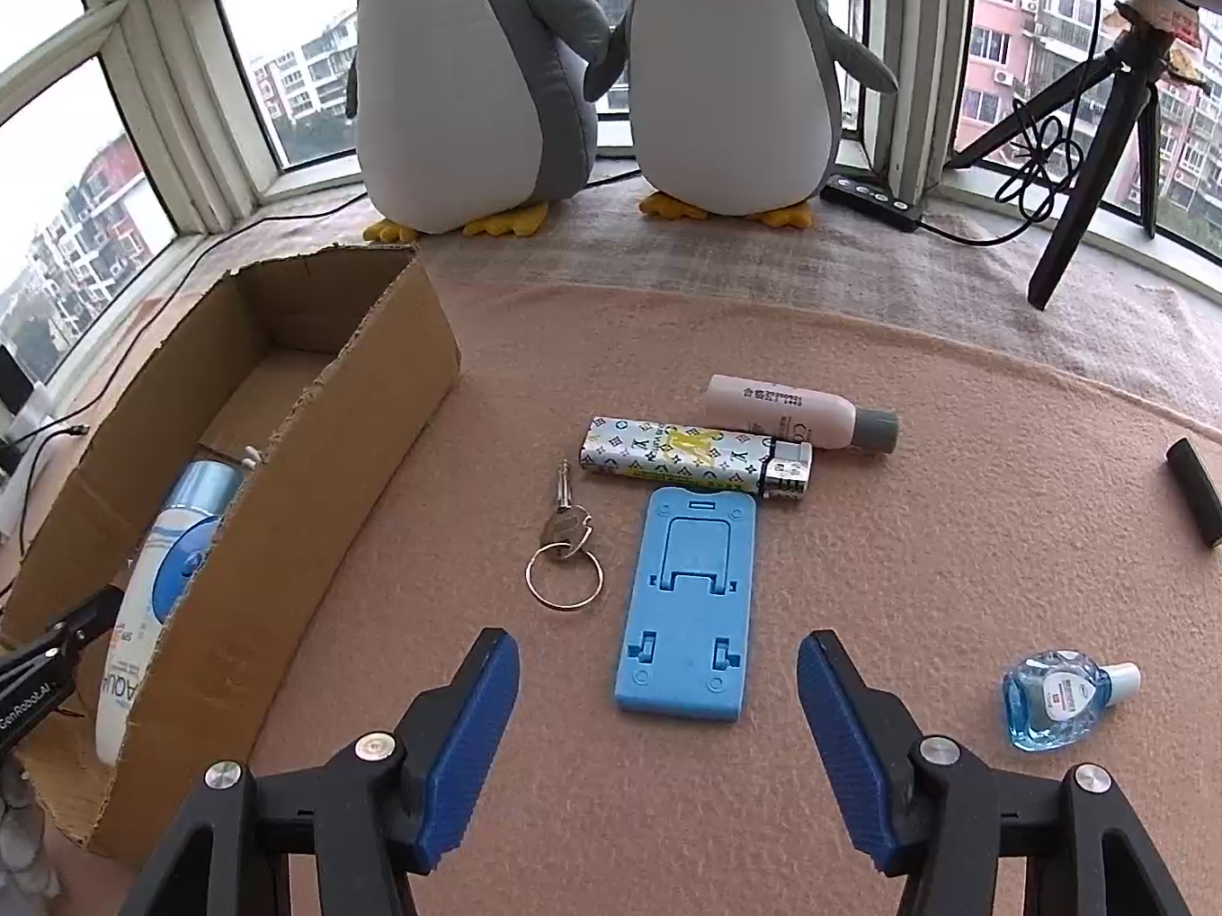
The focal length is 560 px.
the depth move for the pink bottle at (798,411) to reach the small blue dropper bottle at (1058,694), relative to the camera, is closer
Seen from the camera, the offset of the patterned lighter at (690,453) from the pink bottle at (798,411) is 4 cm left, 2 cm down and 0 cm forward.
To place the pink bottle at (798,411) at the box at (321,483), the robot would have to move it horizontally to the left in the image.
